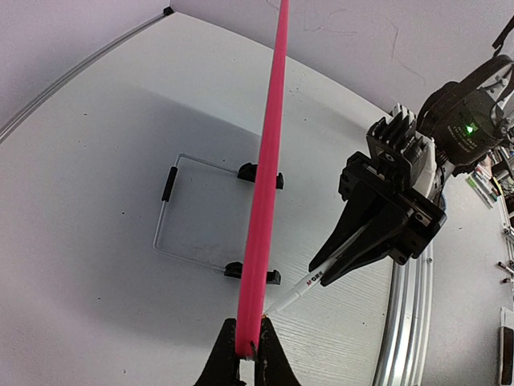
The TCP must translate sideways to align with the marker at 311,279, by 46 millimeters right.
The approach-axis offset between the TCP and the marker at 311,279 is 87 millimeters.
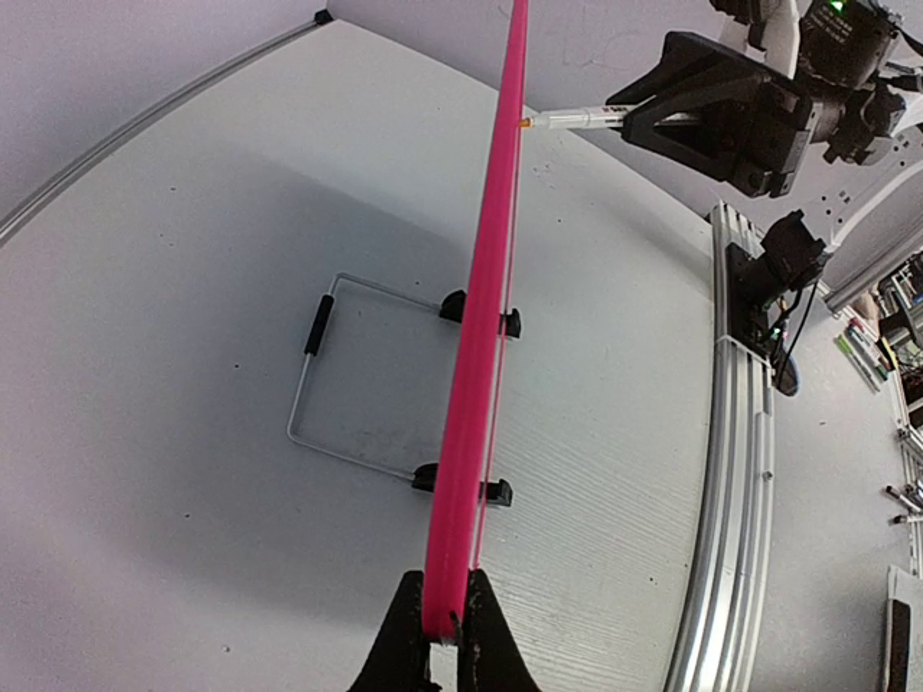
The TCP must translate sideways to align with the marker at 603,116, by 68 millimeters right.
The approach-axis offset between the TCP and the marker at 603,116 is 158 millimeters.
